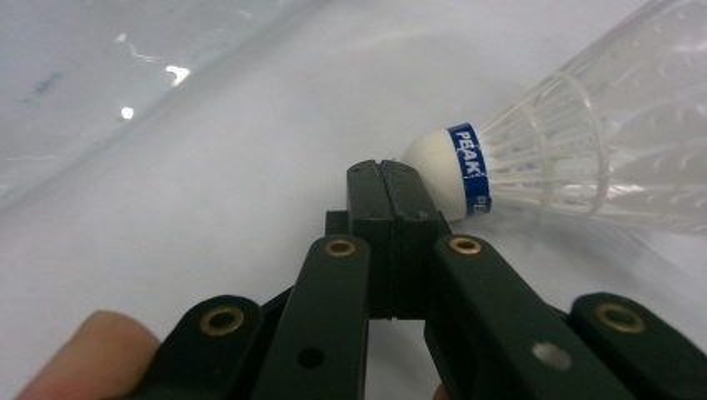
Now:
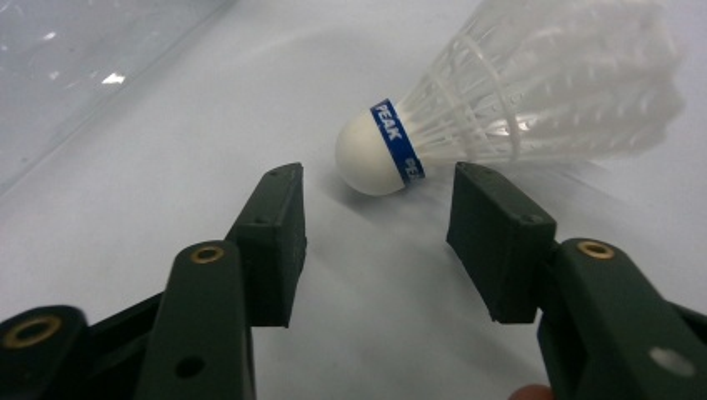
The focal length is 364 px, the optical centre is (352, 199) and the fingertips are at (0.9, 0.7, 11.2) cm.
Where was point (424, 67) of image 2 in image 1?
[521, 97]
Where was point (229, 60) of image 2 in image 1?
[334, 49]
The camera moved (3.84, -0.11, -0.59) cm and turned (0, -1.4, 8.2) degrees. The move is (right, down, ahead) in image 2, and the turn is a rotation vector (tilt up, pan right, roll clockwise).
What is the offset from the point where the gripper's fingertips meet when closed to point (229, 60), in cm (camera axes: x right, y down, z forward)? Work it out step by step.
Match in image 1: (334, 49)
Lens distortion: small
Corrected for the turn = (334, 49) rotated by (0, 1.4, -8.2) degrees = (322, 53)
Shift in x = 322 - 229 = 93 px
Pixels from centre = 322 - 352 = -30 px
Depth = (focal length · move right - pixels from centre · move ahead) / shift = (364 · 3.84 - (-30) · (-0.59)) / 93 = (1397.76 - 17.7) / 93 = 1380.06 / 93 = 14.8 cm
Right of the camera = (x - centre x) · depth / focal length = (229 - 352) · 14.8 / 364 = -5.0 cm
Down from the camera = (y - centre y) · depth / focal length = (60 - 199) · 14.8 / 364 = -5.7 cm
From the fingertips = (right, down, depth) - fingertips = (-5.0, -5.7, 14.8) - (0.9, 0.7, 11.2) = (-5.9, -6.4, 3.6) cm
Is that point where the fingertips would close? no
